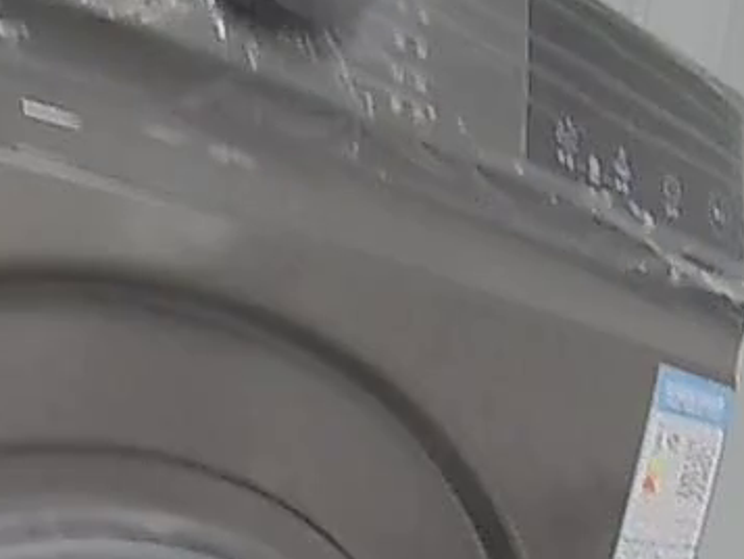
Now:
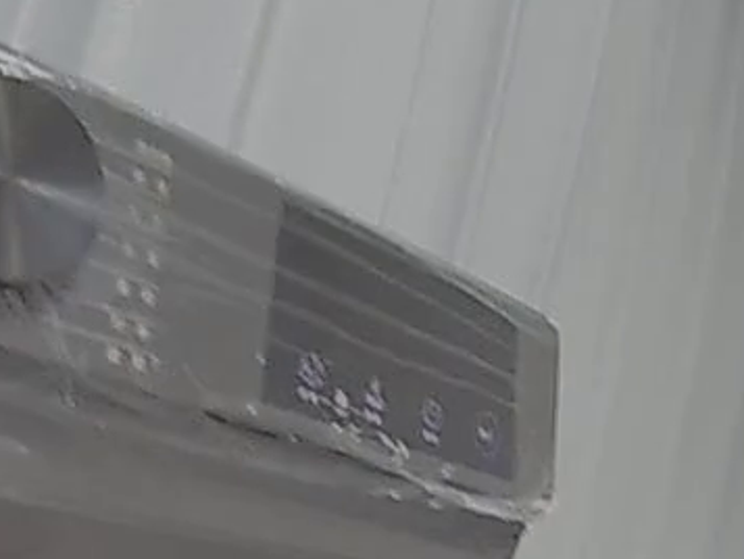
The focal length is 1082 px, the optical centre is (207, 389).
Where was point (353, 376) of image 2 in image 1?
[603, 145]
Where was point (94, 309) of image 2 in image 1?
[376, 60]
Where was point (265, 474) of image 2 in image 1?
[531, 236]
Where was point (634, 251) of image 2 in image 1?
out of view
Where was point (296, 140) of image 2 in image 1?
out of view
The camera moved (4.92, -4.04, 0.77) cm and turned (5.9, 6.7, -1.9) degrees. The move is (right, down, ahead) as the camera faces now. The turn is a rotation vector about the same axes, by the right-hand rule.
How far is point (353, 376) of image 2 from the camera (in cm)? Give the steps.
Same point in image 1: (603, 145)
Lens distortion: too large to triangulate
Estimated depth ≈ 38.5 cm
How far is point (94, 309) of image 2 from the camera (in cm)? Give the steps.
Same point in image 1: (376, 60)
Lens distortion: too large to triangulate
Estimated depth ≈ 31.4 cm
